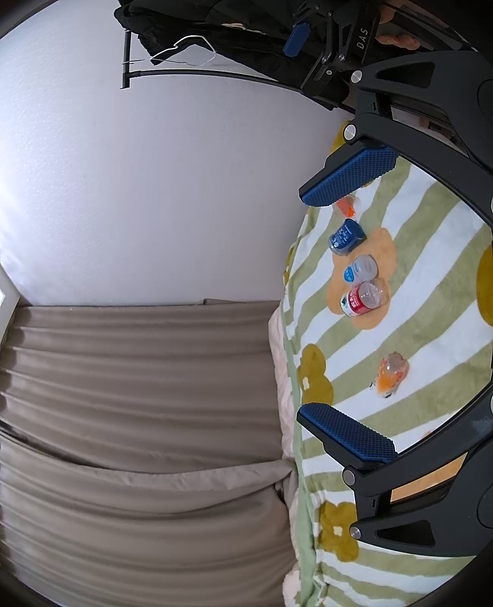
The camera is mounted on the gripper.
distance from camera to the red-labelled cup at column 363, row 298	45.7 centimeters
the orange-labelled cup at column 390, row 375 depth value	37.7 centimeters
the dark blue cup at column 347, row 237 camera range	50.8 centimeters
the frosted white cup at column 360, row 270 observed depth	48.1 centimeters
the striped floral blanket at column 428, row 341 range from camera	32.0 centimeters
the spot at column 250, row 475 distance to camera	67.3 centimeters
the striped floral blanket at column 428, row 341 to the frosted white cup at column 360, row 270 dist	22.8 centimeters
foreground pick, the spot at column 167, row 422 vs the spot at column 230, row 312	the spot at column 167, row 422
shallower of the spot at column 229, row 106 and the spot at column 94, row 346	the spot at column 229, row 106
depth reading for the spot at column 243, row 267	107.3 centimeters
